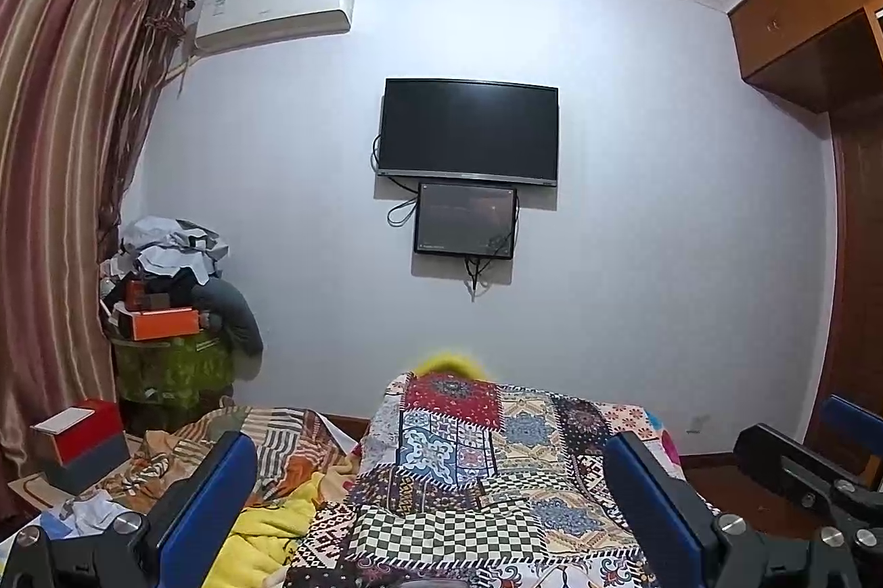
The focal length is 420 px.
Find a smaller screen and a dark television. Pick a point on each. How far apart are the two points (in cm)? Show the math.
Smaller screen: at (467, 220), depth ~ 160.8 cm
Dark television: at (470, 132), depth ~ 156.0 cm
Difference across the image ~ 36.4 cm
Depth difference = 160.8 - 156.0 = 4.8 cm
Distance = sqrt(difference across the image**2 + depth difference**2) = sqrt(36.4**2 + 4.8**2) = 36.7 cm
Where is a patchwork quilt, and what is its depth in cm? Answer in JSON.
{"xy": [517, 491], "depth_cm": 68.0}
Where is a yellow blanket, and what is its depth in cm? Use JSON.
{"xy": [254, 558], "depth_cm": 48.5}
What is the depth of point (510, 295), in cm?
171.0
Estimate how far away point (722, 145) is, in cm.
151.5
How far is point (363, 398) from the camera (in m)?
1.833
